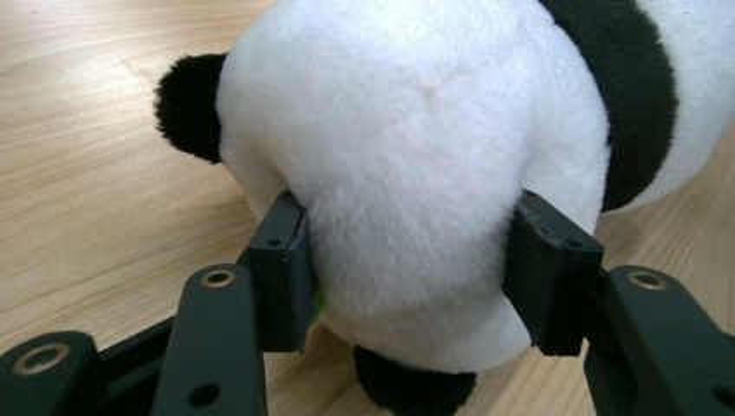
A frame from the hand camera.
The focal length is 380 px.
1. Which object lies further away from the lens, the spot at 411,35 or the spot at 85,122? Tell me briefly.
The spot at 85,122 is more distant.
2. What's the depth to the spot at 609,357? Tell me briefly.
The camera is 6.5 cm from the spot at 609,357.
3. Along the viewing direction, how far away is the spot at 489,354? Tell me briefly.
Its depth is about 9.6 cm.
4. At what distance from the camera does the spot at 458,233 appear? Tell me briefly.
8.0 cm from the camera.
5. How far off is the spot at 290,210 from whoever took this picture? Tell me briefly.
The camera is 8.8 cm from the spot at 290,210.
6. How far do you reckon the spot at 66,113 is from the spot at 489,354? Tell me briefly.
Roughly 20.8 cm.
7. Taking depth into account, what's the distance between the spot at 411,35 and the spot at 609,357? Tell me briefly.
It's about 7.8 cm.
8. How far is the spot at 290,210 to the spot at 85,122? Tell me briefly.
Straight line: 15.0 cm.
